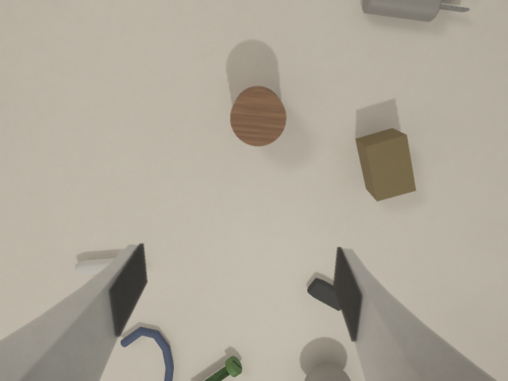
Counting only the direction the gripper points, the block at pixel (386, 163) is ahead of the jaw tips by 10.9cm.
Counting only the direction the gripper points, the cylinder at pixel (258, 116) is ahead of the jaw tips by 9.9cm.
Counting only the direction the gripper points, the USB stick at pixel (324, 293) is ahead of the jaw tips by 12.5cm.
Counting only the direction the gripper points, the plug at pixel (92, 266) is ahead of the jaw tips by 12.2cm.
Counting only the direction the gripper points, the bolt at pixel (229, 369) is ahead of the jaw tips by 11.8cm.
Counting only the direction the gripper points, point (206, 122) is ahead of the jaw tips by 13.3cm.
